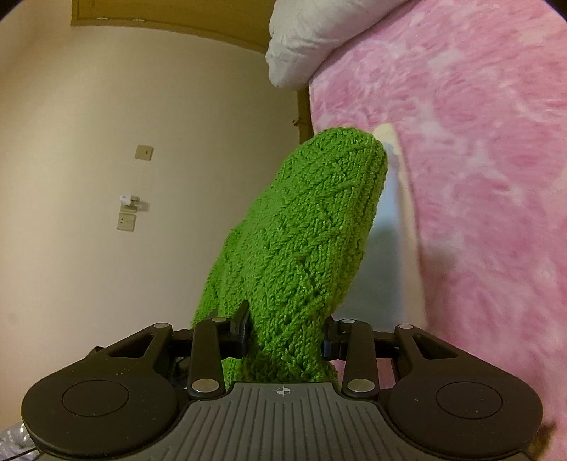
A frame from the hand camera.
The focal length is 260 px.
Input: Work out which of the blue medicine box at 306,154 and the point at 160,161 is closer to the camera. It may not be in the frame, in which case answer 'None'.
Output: None
